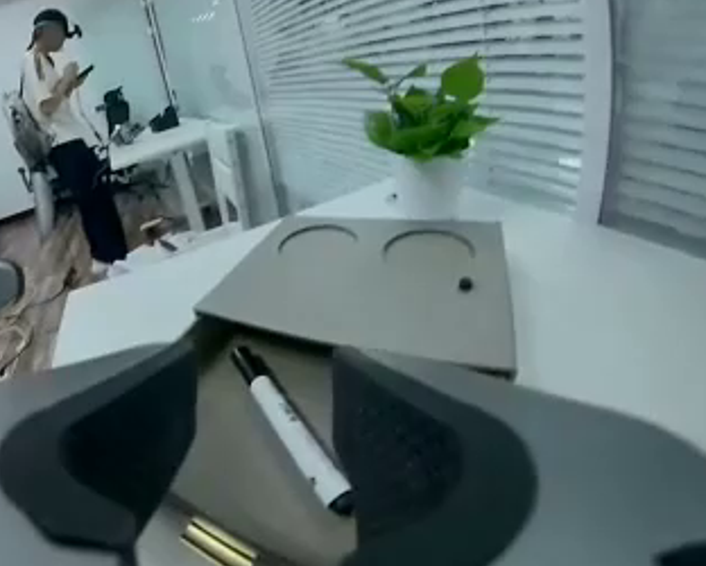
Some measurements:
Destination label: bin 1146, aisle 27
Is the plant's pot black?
No, it's white.
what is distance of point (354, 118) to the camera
71.6 centimeters
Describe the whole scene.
A gripper is in front of a white table in an office-like room, with a marker between its two dark fingers and a grey box-like object with circular outlines behind it. A green plant in a white pot stands near windows with blinds. In the background, a person in a cap stands by another white table, looking at a device in their hands.
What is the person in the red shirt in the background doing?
The shirt is white or cream, not red; they're looking at a handheld device.
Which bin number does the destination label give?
Bin 1146
